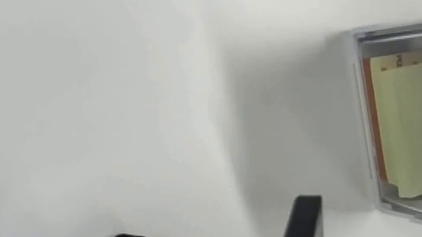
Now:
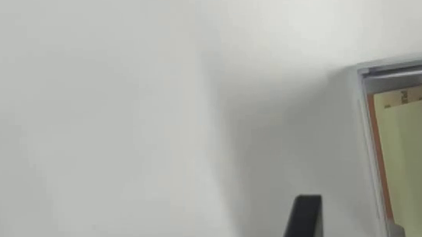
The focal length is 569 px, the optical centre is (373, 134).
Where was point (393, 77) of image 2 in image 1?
[388, 41]
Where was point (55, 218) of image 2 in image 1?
[67, 171]
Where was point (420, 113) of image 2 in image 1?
[415, 77]
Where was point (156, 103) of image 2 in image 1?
[163, 61]
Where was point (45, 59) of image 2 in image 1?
[57, 13]
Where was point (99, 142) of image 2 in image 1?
[109, 97]
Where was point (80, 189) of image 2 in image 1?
[91, 143]
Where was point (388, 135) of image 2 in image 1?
[383, 98]
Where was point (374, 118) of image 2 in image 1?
[369, 81]
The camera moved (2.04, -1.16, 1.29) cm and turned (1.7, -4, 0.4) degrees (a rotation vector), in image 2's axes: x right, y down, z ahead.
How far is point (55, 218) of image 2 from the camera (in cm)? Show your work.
Same point in image 1: (67, 171)
Lens distortion: small
Without the rotation = (67, 171) rotated by (-1.7, 4, -0.4) degrees = (116, 188)
Parallax in x = 116 − 55 = 61 px
Pixels from centre = 116 − 373 = -257 px
Depth = (focal length × move right − pixels from centre × move ahead) / parallax = (569 × 2.04 − (-257) × 1.29) / 61 = (1160.76 − (-331.53)) / 61 = 1492.29 / 61 = 24.5 cm
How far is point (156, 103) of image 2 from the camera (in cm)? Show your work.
Same point in image 1: (163, 61)
Lens distortion: small
Without the rotation = (163, 61) rotated by (-1.7, 4, -0.4) degrees = (207, 81)
Parallax in x = 207 − 156 = 51 px
Pixels from centre = 207 − 373 = -166 px
Depth = (focal length × move right − pixels from centre × move ahead) / parallax = (569 × 2.04 − (-166) × 1.29) / 51 = (1160.76 − (-214.14)) / 51 = 1374.9 / 51 = 27.0 cm
